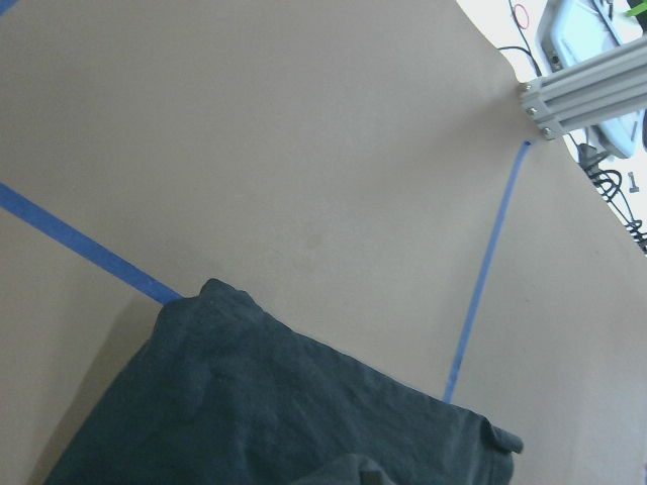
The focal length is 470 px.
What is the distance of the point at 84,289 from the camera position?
0.811ft

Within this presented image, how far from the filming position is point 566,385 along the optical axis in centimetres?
50.6

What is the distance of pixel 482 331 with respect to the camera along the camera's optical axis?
0.434 m

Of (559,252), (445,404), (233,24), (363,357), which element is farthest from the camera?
(559,252)

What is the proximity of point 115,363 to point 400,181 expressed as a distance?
255mm

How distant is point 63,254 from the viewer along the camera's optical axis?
0.798 feet

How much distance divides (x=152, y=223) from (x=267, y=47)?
0.503ft

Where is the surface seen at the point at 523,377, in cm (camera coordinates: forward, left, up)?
(46.2, -19.6, -13.0)

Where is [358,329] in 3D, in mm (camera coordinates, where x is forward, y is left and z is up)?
(348, -25, -63)

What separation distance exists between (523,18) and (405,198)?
1.810ft

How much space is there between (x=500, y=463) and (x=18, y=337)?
385mm

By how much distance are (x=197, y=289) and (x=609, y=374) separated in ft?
1.707

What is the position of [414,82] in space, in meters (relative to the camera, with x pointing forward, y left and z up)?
(0.421, -0.081, 0.146)

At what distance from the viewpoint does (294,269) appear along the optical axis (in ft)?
1.060

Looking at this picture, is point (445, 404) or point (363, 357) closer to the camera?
point (363, 357)

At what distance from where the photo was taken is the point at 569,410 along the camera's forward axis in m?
0.504

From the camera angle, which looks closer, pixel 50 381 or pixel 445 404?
pixel 50 381

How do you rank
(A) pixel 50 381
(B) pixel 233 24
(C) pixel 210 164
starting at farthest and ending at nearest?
(B) pixel 233 24 → (C) pixel 210 164 → (A) pixel 50 381

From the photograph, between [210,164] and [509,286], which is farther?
[509,286]

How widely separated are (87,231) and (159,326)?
0.064m

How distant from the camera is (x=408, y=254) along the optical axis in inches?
15.35

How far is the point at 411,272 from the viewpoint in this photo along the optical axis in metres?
0.389

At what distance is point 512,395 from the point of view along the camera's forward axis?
44.9 cm
